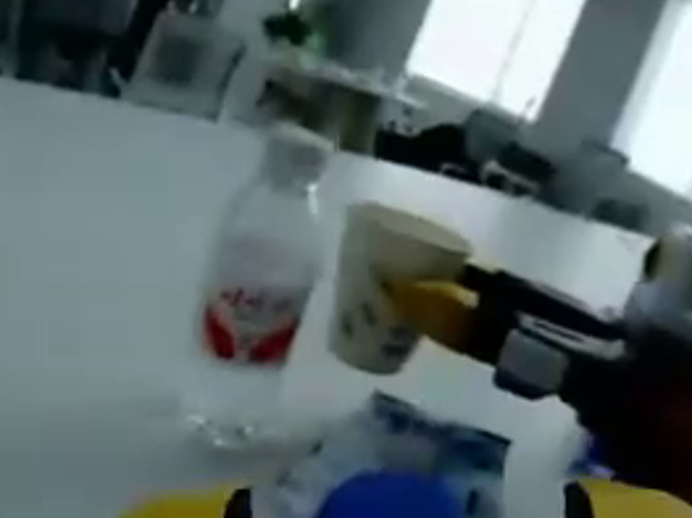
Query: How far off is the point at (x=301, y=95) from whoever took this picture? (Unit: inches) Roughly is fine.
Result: 165 in
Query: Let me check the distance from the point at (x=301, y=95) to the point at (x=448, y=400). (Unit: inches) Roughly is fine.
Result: 159 in
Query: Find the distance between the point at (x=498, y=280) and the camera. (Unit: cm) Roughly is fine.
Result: 32 cm
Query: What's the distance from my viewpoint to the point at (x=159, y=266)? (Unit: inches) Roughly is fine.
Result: 18 in
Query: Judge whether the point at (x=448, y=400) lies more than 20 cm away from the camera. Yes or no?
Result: Yes
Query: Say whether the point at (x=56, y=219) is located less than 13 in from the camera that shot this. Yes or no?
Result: No
